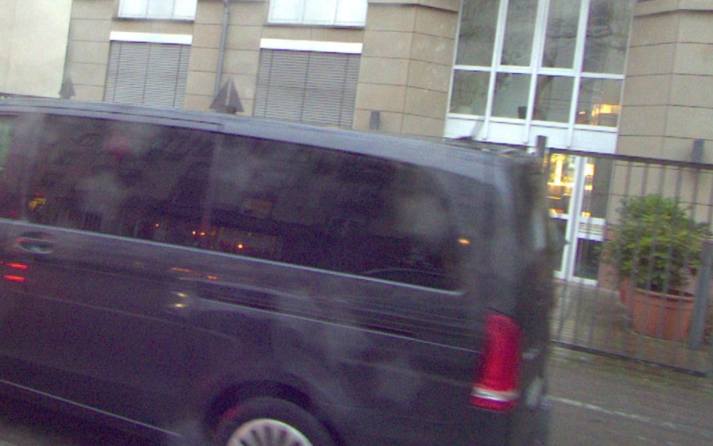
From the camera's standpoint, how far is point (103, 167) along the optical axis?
140 inches

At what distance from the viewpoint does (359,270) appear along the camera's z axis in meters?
3.27

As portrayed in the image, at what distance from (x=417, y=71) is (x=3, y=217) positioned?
1130 centimetres

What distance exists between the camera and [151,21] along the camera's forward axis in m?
16.0

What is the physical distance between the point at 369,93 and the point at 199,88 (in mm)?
3705

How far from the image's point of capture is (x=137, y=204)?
366cm

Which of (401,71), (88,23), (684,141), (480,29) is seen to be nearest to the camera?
(684,141)

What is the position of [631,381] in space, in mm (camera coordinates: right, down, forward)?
(2392, 1339, 7503)

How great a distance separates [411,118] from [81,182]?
11098 millimetres

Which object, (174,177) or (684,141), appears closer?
(174,177)

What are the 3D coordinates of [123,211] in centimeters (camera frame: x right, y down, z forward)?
(-114, -5, 364)

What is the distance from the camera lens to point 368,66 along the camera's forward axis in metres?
14.6

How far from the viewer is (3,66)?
24236mm

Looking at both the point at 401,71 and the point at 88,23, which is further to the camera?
the point at 88,23

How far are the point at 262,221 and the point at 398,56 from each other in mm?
11456

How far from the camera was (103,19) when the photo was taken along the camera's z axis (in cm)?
1643

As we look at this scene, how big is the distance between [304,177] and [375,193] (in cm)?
32

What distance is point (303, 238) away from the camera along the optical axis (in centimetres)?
344

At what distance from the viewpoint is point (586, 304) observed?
7843 mm

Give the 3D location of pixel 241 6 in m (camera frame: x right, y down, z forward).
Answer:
(-2.33, -4.28, 15.41)

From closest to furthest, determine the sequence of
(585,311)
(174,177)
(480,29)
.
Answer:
(174,177), (585,311), (480,29)

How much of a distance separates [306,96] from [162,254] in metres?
11.7

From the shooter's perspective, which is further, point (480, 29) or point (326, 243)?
point (480, 29)
